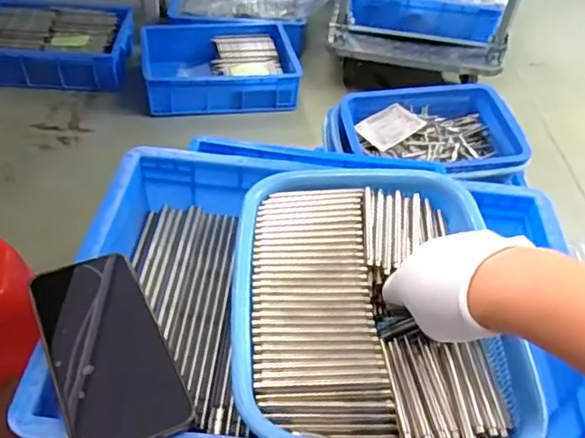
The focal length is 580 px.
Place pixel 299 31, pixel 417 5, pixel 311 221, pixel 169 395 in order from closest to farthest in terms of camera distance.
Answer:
pixel 169 395 < pixel 311 221 < pixel 417 5 < pixel 299 31

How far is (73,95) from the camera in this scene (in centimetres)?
156.3

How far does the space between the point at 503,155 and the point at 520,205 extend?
1.651ft

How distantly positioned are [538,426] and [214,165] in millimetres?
357

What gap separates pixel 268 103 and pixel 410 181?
3.401 feet

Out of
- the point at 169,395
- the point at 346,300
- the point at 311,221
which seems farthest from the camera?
the point at 311,221

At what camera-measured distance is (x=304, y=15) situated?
5.733 feet

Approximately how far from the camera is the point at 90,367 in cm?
37.3

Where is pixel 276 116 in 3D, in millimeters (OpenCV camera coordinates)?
(-43, -264, 1541)

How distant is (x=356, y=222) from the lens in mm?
516

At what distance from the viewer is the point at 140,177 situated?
567 mm

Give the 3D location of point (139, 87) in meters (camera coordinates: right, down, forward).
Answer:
(-0.409, -0.348, 1.570)

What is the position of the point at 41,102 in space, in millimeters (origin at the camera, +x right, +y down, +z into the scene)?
(-670, -308, 1558)

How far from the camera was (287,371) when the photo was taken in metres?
0.395

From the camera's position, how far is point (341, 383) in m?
0.394

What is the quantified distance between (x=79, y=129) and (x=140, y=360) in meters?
1.186

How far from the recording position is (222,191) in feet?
1.897

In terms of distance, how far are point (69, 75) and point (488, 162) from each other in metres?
1.136

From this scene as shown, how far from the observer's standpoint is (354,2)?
5.018 feet

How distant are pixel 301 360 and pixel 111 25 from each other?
1488mm

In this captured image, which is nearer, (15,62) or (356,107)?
(356,107)

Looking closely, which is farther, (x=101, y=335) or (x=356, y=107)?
(x=356, y=107)
